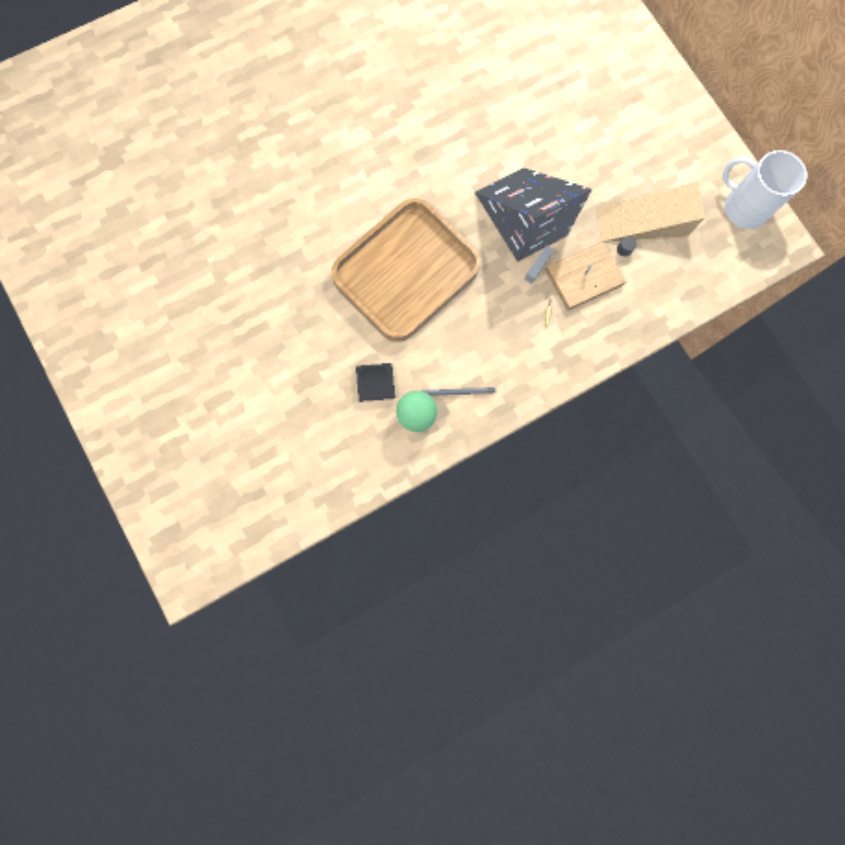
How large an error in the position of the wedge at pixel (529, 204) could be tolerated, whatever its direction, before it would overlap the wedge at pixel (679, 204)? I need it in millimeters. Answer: 57 mm
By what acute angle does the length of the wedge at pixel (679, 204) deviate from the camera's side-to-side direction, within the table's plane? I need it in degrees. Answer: 5°
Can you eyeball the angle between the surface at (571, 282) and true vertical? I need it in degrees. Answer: 89°
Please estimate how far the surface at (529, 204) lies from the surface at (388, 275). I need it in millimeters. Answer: 258 mm
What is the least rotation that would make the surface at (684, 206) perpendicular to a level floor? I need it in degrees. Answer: 68°
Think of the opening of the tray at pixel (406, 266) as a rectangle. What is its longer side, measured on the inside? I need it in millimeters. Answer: 200 mm
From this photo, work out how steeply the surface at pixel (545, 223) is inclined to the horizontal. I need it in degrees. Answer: 89°
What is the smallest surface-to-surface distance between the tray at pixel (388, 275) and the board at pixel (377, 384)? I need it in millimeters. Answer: 41 mm
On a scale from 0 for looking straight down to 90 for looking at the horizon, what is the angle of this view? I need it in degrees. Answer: 12°
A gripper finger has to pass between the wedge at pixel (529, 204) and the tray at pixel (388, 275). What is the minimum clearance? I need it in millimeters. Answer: 61 mm
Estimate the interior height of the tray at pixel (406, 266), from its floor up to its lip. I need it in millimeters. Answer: 20 mm
